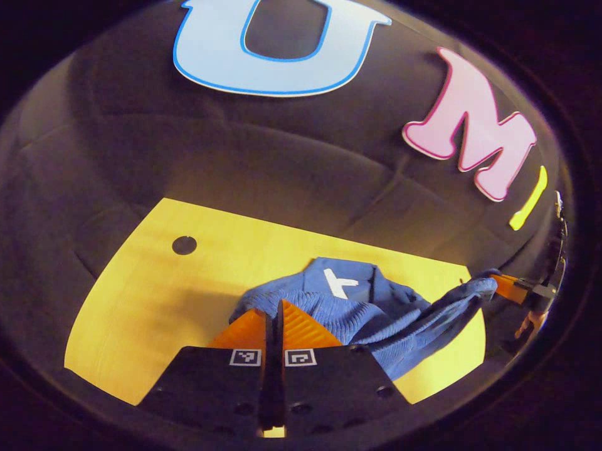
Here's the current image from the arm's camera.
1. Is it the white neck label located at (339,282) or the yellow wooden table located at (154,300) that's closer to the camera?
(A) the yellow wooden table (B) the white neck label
A
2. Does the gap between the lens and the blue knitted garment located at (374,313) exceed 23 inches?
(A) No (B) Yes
A
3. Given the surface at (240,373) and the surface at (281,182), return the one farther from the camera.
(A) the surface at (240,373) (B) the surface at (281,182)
B
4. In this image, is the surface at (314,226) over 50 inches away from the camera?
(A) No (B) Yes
A
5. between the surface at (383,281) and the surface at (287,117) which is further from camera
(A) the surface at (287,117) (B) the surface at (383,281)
B
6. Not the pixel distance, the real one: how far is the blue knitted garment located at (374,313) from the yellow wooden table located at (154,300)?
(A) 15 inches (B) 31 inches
A
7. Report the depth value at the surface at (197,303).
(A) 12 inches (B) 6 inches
A
